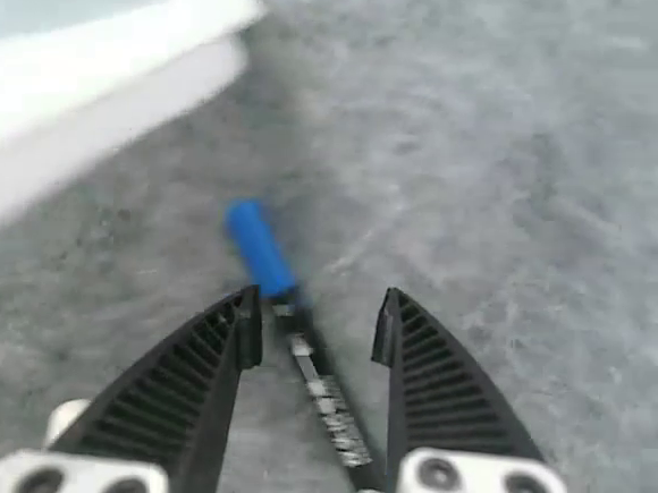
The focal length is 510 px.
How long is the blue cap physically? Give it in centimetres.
2.9 centimeters
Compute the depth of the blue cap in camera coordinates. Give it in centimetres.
13.6 centimeters
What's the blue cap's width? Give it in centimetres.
1.1 centimeters
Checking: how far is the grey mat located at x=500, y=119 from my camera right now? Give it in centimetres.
16.1 centimeters
